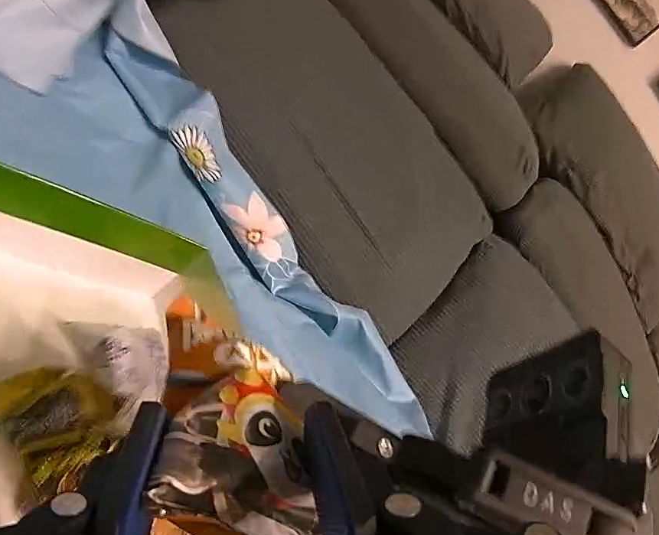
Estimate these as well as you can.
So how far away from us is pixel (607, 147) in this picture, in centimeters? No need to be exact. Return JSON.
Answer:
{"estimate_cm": 85}
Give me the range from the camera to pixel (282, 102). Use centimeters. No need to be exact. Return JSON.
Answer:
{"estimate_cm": 62}
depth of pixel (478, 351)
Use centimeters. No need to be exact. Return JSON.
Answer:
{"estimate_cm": 72}
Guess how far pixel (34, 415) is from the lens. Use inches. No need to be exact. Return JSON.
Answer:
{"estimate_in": 7}
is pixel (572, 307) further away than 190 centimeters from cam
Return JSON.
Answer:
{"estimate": false}
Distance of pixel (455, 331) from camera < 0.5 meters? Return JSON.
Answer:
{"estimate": false}
